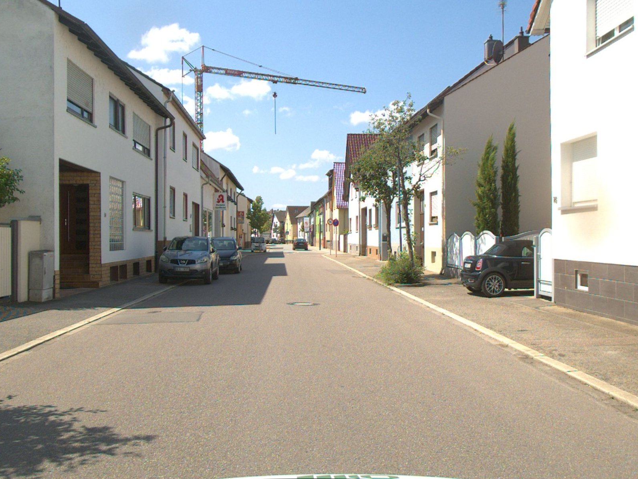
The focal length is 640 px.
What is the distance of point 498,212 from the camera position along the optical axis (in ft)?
84.5

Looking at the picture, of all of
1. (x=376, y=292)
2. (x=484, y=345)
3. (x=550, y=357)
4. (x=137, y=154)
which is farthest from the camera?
(x=137, y=154)

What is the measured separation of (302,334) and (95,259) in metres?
11.3

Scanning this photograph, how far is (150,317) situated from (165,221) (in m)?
15.2

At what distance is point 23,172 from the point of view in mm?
15415

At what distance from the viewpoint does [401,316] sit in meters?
12.7

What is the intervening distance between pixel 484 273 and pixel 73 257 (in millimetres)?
12413

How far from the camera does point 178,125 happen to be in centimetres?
3117

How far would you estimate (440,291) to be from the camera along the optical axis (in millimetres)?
18323

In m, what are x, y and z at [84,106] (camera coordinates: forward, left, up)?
(17.83, 6.53, 3.53)

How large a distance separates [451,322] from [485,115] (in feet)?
51.8

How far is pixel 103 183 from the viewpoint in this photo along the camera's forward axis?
1944 centimetres

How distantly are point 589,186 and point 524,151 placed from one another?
1313 centimetres

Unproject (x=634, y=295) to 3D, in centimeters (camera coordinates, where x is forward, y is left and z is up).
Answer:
(1094, -534, -91)

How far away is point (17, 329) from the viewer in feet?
34.8

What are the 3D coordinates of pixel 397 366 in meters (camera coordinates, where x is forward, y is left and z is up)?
(7.62, -0.93, -1.43)

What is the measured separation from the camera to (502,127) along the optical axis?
25.7 metres

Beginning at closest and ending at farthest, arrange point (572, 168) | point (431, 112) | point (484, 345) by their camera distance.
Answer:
point (484, 345) → point (572, 168) → point (431, 112)

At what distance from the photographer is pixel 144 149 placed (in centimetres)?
2739

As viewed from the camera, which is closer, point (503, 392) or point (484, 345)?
point (503, 392)

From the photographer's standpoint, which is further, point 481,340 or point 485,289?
point 485,289

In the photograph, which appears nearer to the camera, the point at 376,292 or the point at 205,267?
the point at 376,292

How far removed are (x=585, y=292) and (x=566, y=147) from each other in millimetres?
3075
